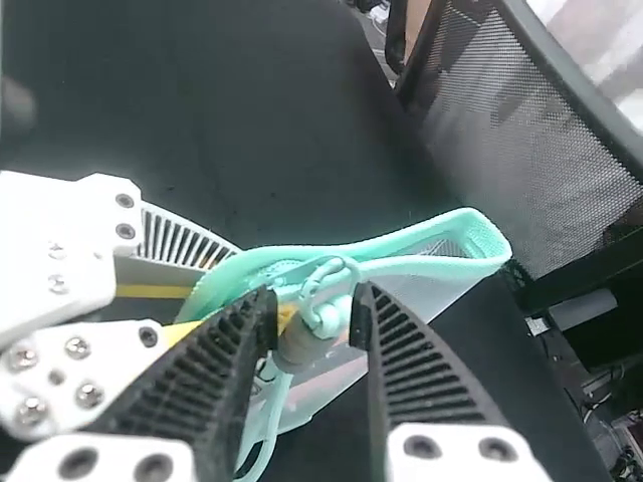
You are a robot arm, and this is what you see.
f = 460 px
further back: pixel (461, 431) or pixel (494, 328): pixel (494, 328)
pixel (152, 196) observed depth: 371 mm
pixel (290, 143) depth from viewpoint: 475 mm
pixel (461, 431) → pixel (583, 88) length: 488 mm
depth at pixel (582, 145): 472 mm
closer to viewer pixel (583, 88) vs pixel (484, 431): pixel (484, 431)
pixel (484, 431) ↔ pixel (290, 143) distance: 420 mm
